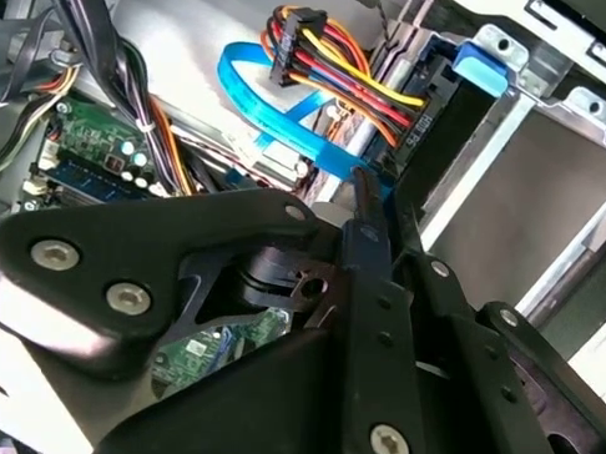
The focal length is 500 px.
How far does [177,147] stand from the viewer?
0.260m

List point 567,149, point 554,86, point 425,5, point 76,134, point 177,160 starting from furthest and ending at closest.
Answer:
point 76,134 > point 177,160 > point 567,149 > point 425,5 > point 554,86

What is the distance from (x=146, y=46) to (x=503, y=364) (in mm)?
283

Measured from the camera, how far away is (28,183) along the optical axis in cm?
30.7

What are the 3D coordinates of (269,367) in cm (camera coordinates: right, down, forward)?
(-0.5, 2.3, 8.0)

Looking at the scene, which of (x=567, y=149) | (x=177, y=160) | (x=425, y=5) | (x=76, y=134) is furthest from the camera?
(x=76, y=134)

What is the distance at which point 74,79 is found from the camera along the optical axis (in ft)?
0.938

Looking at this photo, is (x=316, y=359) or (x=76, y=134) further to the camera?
(x=76, y=134)

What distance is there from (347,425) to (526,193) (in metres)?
0.210

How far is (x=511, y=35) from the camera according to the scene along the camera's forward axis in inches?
5.65

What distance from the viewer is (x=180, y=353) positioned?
37.6cm

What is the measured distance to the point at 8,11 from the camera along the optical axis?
0.948 feet

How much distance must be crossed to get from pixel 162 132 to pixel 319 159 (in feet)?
0.362

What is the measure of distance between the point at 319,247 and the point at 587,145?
152 mm

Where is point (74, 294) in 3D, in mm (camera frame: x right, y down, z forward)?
(-32, 10, 71)

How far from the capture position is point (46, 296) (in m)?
0.069

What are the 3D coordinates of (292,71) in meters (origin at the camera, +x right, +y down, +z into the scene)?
(-0.003, -0.050, 0.161)

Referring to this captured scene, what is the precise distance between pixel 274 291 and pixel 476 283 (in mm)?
164

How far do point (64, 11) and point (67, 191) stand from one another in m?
0.138

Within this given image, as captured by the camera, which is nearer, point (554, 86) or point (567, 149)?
point (554, 86)

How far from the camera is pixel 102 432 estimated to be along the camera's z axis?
0.217 ft

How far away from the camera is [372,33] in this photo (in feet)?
0.952

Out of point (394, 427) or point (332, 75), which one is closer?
point (394, 427)
